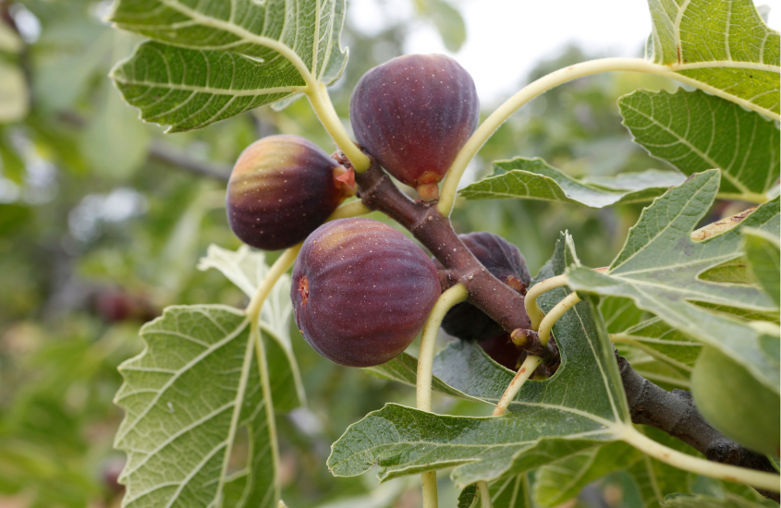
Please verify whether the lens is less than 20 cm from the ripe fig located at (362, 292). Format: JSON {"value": false}
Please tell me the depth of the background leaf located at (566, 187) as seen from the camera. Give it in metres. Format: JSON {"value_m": 0.318}
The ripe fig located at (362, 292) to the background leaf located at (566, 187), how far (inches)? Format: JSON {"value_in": 4.4}
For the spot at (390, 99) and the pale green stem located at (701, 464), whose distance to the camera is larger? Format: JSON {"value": "spot at (390, 99)"}
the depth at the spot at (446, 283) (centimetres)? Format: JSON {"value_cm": 27.0}
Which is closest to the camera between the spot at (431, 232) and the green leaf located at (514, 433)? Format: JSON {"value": "green leaf located at (514, 433)"}
